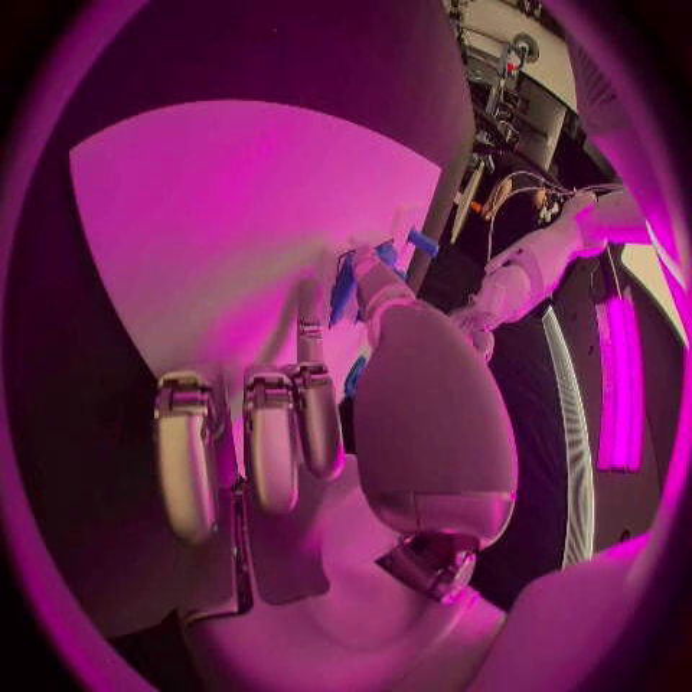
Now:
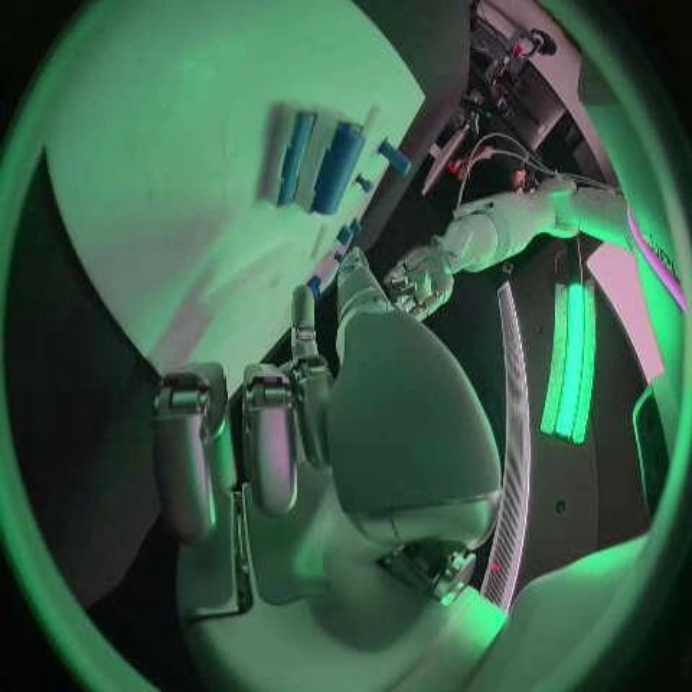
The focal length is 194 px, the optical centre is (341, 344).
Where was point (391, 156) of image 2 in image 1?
[418, 242]
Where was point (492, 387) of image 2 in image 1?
[549, 422]
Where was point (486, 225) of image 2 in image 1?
[518, 275]
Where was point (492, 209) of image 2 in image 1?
[521, 255]
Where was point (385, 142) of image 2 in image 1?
[411, 232]
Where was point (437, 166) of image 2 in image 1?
[462, 211]
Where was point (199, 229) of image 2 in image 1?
[268, 362]
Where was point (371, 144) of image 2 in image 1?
[400, 240]
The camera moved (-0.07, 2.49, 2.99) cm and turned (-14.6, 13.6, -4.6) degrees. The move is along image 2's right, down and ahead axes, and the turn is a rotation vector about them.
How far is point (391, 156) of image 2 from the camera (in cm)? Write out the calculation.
In image 1: (418, 242)
Lens distortion: too large to triangulate
Depth: about 18.9 cm
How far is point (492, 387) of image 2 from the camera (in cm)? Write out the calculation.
In image 1: (549, 422)
Lens distortion: too large to triangulate
Depth: about 165.0 cm
